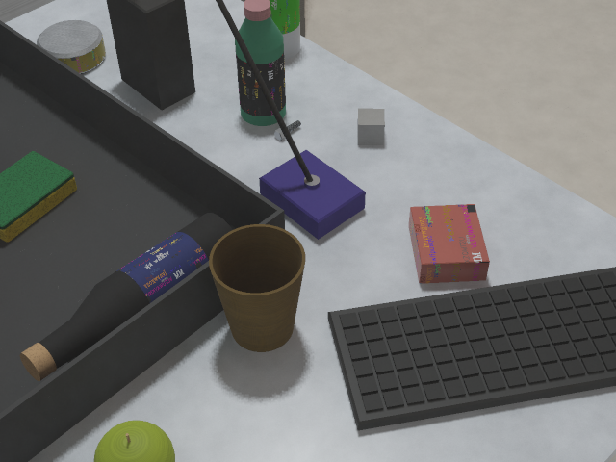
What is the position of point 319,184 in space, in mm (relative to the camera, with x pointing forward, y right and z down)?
(988, 12, -51)

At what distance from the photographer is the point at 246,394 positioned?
83.7 centimetres

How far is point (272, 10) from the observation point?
3.765ft

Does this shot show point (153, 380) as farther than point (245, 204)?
No

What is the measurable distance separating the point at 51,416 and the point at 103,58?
57.2cm

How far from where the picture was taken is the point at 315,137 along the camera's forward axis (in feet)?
3.582

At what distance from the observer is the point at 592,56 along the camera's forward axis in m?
2.246

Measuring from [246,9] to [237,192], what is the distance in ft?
0.723

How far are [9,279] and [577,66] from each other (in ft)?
5.469

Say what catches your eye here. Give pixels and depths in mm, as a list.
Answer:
- box (448, 243): 925 mm
- bottle (267, 62): 1042 mm

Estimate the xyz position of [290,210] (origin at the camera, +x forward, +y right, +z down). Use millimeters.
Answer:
(985, -19, -22)

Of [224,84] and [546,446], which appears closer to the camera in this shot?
[546,446]

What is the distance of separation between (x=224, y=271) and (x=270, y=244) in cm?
5.0

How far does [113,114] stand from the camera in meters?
1.044

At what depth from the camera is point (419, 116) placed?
1.117m

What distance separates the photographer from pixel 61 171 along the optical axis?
101.0 centimetres

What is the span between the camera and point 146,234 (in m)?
0.977

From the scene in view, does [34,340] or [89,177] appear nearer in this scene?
[34,340]
